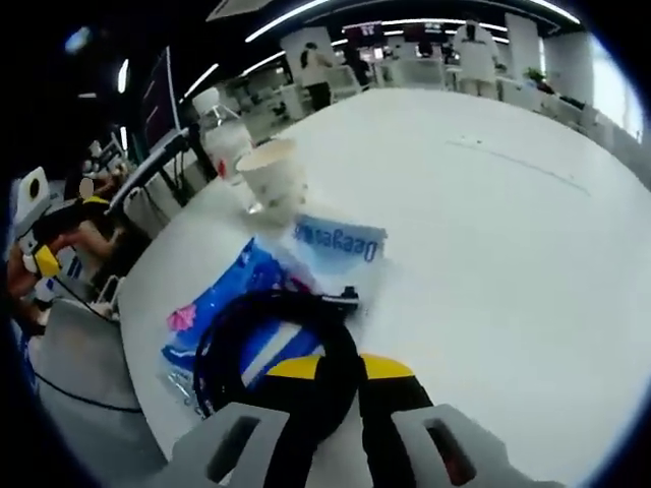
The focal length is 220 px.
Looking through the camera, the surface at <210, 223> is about 30.4 centimeters away.
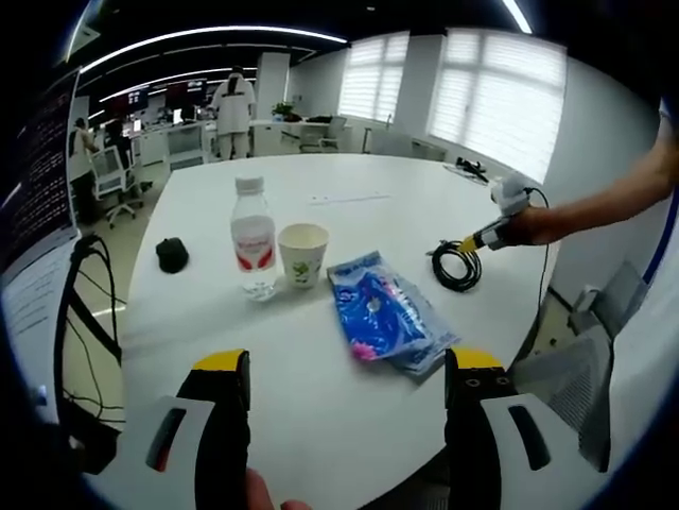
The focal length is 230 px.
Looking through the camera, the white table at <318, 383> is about 22.7 centimeters away.
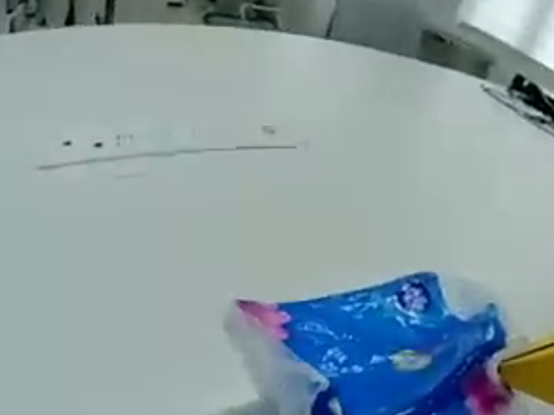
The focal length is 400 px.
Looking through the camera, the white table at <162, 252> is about 28.0 centimeters away.
